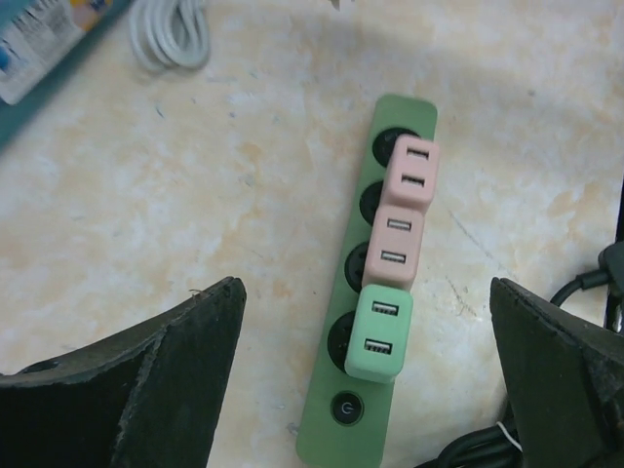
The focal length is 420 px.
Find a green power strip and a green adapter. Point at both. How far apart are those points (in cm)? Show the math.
Green power strip: pixel (342, 431), depth ≈ 21.8 cm
Green adapter: pixel (374, 361), depth ≈ 18.6 cm
Difference across the image ≈ 4.9 cm
Depth difference = 21.8 - 18.6 = 3.2 cm
Straight-line distance = √(difference across the image² + depth difference²) = √(4.9² + 3.2²) = 5.9 cm
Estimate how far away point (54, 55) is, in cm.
30.8
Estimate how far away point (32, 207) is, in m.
0.29
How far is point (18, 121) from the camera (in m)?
0.30
